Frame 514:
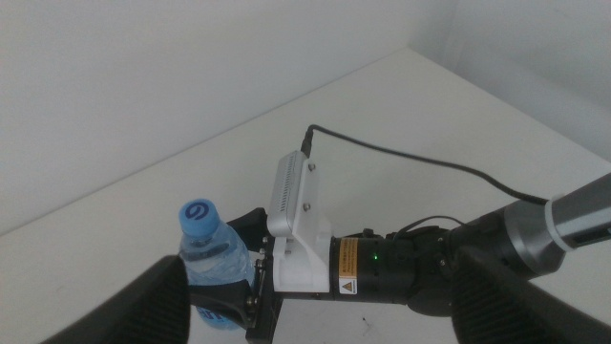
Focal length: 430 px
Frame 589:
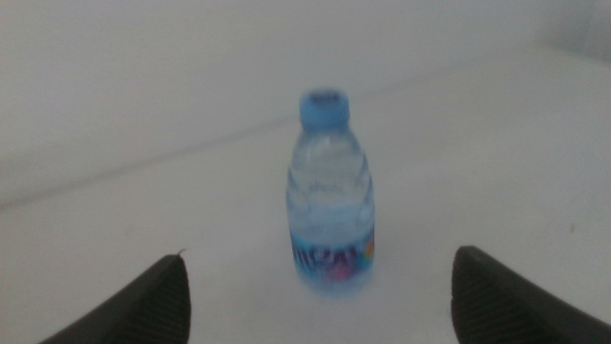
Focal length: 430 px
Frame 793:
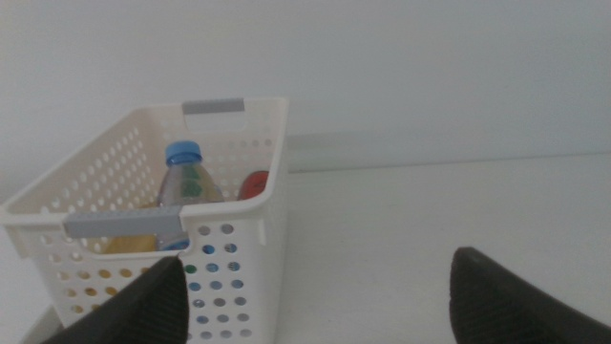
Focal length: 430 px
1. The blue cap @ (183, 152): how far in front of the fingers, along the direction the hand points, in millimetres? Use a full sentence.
The blue cap @ (183, 152) lies ahead of the gripper tips, along the gripper axis, by 280 mm.
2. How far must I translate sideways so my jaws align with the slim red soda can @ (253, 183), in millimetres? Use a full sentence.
The lateral offset of the slim red soda can @ (253, 183) from the gripper fingertips is 62 mm to the left.
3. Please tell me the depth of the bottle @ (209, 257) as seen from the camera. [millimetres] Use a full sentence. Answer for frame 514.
The bottle @ (209, 257) is at a depth of 349 mm.
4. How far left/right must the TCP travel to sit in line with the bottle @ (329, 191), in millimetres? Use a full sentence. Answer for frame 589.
I need to move sideways to line up with the bottle @ (329, 191), and the move is 12 mm to the right.
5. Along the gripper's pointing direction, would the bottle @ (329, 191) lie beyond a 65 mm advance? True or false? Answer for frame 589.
true
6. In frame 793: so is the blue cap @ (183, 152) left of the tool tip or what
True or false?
true
